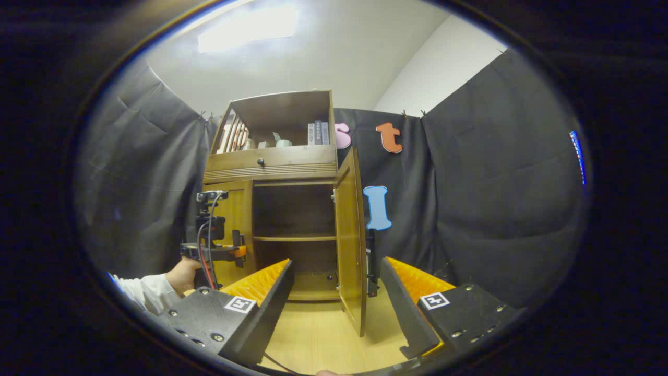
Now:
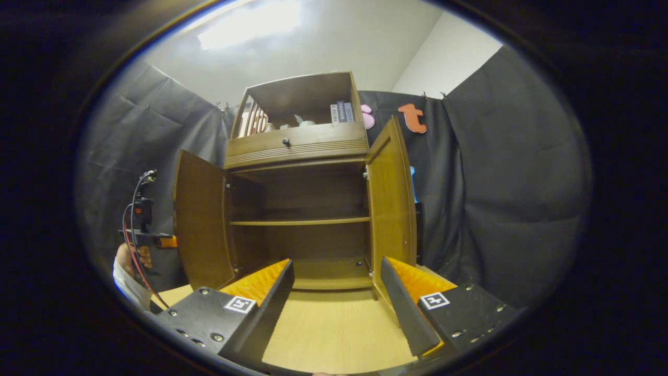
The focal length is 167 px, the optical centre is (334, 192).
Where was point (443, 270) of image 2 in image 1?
hidden
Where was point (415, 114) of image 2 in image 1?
[392, 133]
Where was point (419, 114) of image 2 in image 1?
[396, 133]
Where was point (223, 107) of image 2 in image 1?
[207, 116]
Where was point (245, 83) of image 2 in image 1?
[235, 92]
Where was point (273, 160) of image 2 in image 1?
[247, 179]
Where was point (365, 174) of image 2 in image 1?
[332, 197]
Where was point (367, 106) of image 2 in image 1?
[345, 125]
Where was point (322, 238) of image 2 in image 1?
[294, 253]
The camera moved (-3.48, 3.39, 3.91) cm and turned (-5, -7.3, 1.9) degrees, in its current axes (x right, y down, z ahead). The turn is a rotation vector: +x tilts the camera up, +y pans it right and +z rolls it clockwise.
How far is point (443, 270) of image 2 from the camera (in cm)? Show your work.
Same point in image 1: hidden, so can't triangulate
Depth ≈ 91.5 cm
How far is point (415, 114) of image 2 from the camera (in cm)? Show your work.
Same point in image 1: (392, 133)
Lens distortion: too large to triangulate
Depth ≈ 106.2 cm
